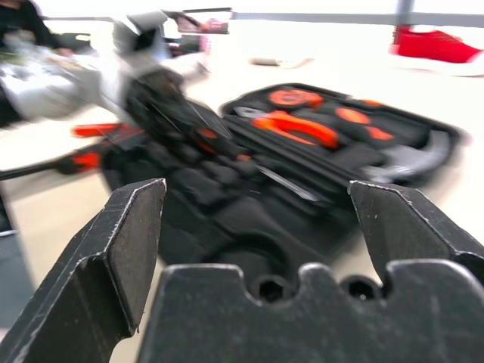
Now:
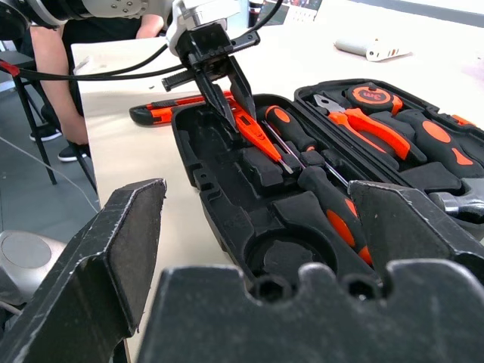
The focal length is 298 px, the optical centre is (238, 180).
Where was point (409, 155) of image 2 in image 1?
[336, 142]
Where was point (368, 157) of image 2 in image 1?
[299, 152]
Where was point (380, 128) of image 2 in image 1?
[304, 124]
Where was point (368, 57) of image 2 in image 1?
[280, 65]
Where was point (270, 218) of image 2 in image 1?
[217, 235]
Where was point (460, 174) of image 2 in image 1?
[383, 148]
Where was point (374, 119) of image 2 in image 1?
[297, 117]
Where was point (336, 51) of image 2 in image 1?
[251, 66]
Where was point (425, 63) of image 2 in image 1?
[331, 61]
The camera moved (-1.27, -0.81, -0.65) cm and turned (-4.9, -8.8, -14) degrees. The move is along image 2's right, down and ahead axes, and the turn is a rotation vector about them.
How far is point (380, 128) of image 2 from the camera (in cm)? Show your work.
Same point in image 1: (304, 124)
Lens distortion: small
Corrected for the turn = (304, 124) rotated by (4.9, 8.8, 14) degrees = (371, 119)
Parallax in x = 371 - 380 = -9 px, too small to triangulate
Estimated depth ≈ 30.3 cm
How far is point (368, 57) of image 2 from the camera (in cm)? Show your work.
Same point in image 1: (280, 65)
Lens distortion: small
Corrected for the turn = (280, 65) rotated by (4.9, 8.8, 14) degrees = (363, 50)
Parallax in y = 50 - 57 = -7 px, too small to triangulate
Estimated depth ≈ 56.0 cm
